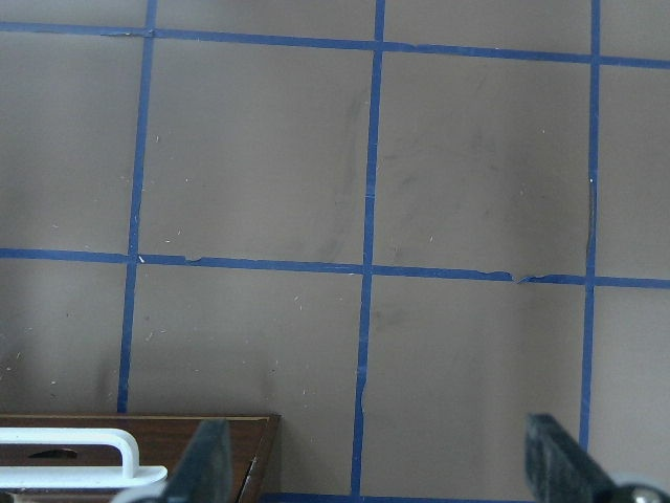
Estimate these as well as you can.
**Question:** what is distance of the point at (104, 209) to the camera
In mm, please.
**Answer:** 503 millimetres

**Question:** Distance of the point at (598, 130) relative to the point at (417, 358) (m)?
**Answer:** 0.312 metres

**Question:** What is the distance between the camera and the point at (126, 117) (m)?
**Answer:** 0.507 metres

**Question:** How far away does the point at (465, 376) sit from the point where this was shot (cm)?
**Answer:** 50.8 centimetres

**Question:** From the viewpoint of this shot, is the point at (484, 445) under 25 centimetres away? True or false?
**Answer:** false

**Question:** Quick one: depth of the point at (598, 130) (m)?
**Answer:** 0.520 metres

